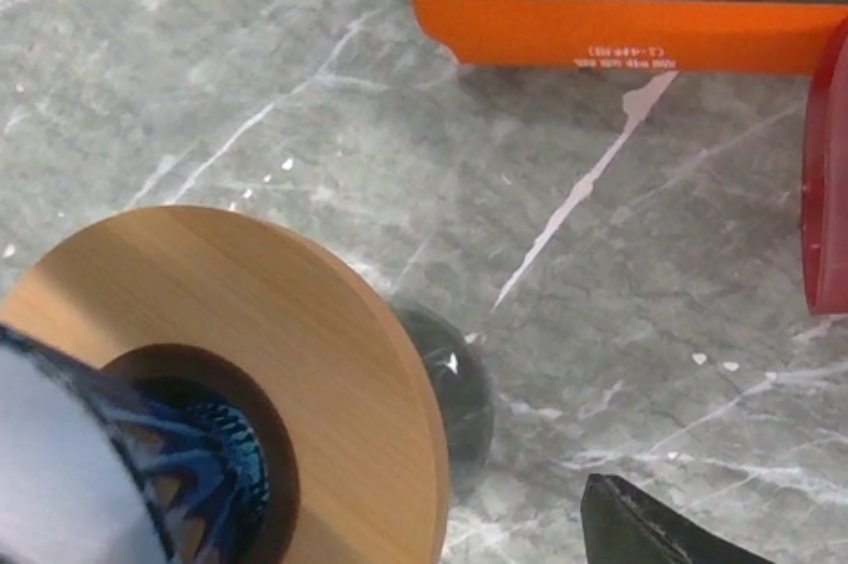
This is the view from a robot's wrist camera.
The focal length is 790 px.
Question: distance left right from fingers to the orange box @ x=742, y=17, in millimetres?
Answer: Right by 95 mm

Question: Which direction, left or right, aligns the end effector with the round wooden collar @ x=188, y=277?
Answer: Left

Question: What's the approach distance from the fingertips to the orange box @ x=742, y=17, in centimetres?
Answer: 13.7 cm

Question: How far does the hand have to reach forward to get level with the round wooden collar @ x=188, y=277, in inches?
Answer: 1.8 in

